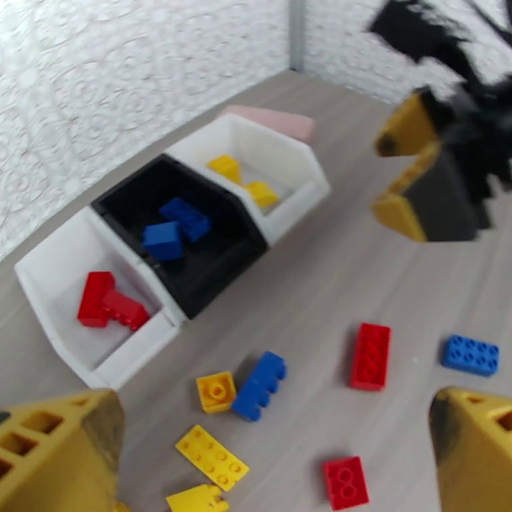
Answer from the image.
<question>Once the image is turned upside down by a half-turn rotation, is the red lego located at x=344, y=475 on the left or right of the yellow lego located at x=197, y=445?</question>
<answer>left</answer>
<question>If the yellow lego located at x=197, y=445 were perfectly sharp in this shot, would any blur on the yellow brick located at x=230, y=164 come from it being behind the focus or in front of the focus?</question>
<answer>behind the focus</answer>
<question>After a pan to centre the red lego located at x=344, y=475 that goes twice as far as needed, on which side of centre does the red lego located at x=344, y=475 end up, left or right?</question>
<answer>left</answer>
